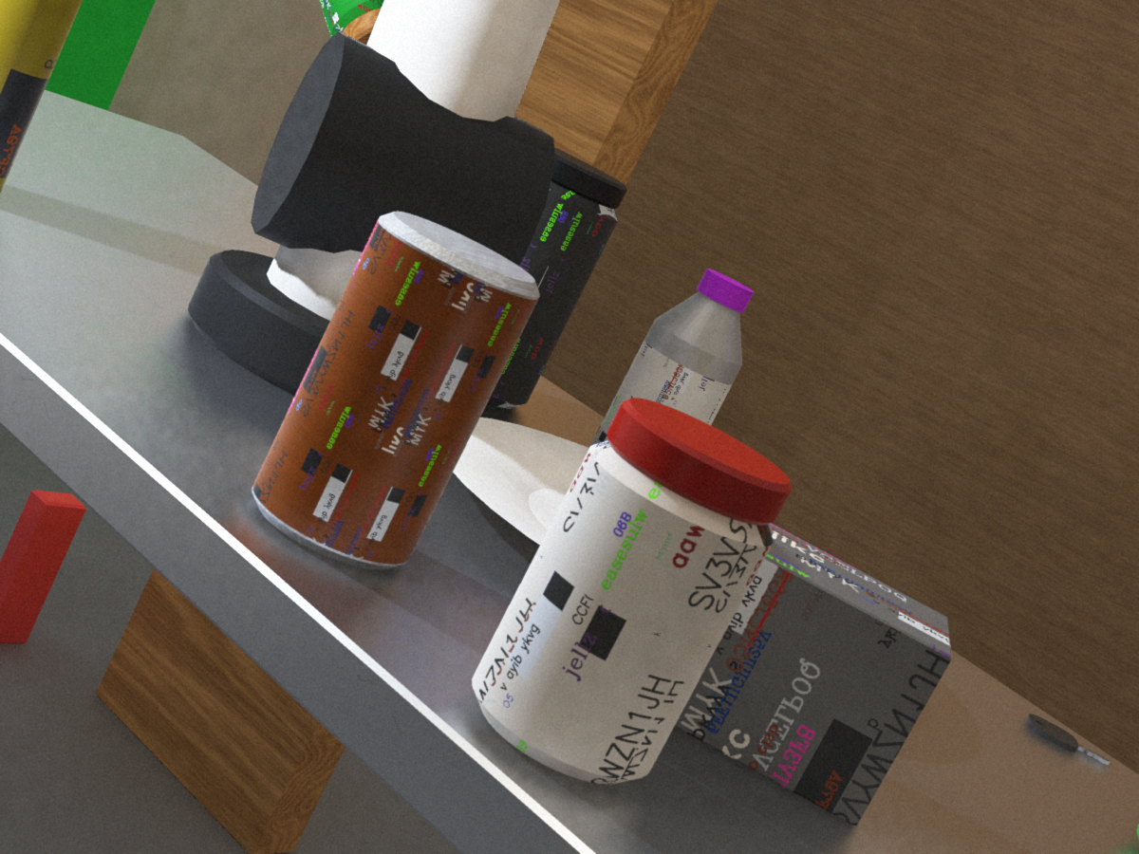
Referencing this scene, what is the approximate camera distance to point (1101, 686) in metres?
3.86

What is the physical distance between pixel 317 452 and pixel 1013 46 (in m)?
3.70

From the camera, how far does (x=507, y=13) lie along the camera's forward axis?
0.85m

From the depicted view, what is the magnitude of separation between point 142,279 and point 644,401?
16.72 inches

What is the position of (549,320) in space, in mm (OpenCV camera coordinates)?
(-12, -62, 1017)

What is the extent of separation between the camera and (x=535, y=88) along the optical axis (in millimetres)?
2212

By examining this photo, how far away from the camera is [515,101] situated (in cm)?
87.7

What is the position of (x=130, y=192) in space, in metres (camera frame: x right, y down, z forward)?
(-0.279, -0.150, 1.113)

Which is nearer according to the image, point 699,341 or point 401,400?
point 401,400

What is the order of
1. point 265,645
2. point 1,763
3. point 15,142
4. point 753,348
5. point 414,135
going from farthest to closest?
point 753,348
point 1,763
point 15,142
point 414,135
point 265,645

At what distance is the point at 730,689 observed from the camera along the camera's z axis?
0.64m

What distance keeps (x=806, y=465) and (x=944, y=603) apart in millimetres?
472

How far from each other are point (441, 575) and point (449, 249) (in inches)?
5.42

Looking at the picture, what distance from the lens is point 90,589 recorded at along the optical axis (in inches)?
114.15

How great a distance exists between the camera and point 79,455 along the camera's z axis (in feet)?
2.19

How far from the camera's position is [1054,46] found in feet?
13.13

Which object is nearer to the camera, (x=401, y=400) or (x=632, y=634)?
(x=632, y=634)

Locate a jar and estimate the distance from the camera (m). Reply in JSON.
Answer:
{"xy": [629, 593], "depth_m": 0.539}
